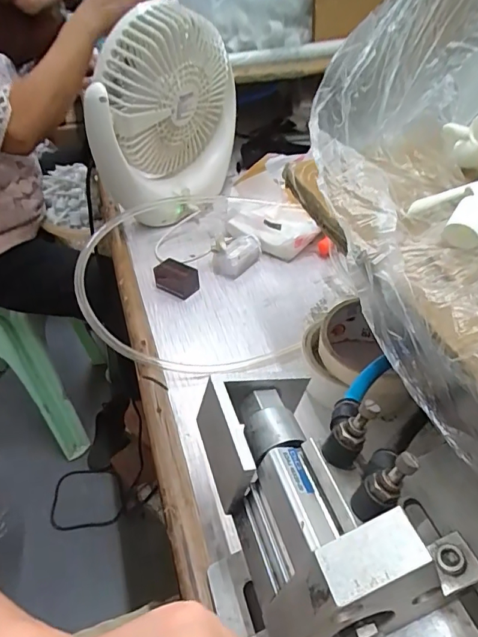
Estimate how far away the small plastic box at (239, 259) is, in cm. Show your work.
Edge pixels: (212, 253), (261, 252)
Physical size ≈ 5.0 cm
Apparent size = √((261 - 212)² + (253 - 252)²) = 49 px
Focal length ≈ 470 px
Depth = focal length · physical size / apparent size = 470 · 5.0 / 49 = 48.0 cm
